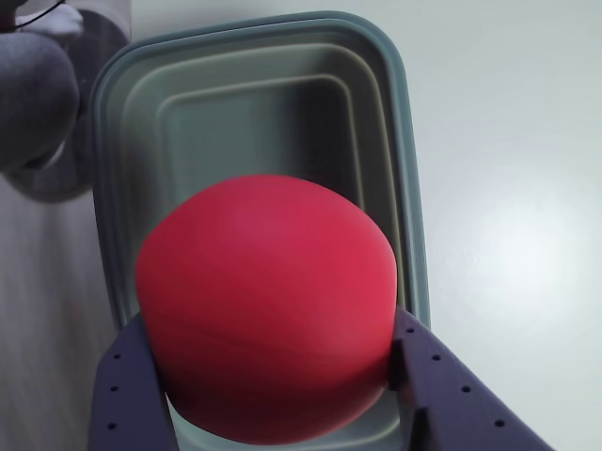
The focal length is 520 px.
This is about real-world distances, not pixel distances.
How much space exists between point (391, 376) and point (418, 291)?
0.06m

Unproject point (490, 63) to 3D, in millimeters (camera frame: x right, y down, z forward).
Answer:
(80, -84, 251)

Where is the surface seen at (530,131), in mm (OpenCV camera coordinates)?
(100, -48, 250)

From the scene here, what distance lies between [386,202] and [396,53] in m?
0.06

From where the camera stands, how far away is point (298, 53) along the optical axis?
19.6 cm

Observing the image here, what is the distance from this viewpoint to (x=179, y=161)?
0.773ft

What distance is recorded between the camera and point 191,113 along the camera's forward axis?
233 millimetres

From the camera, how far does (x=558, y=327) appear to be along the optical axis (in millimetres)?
249

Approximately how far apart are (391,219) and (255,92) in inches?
3.69

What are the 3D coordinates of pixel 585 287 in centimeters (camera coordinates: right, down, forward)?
(13.4, 3.6, 24.9)

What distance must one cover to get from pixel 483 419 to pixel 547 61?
0.733ft

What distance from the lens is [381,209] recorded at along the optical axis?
20.0cm

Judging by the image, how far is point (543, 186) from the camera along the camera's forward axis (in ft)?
0.82

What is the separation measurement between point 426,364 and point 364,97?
0.405 feet

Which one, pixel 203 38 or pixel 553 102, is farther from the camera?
pixel 553 102

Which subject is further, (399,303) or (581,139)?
(581,139)

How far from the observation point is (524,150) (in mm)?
250

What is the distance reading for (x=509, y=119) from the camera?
0.25m

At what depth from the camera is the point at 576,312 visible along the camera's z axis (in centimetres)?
24.9

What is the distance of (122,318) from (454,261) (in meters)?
0.16

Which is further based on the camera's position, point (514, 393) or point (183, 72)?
point (514, 393)
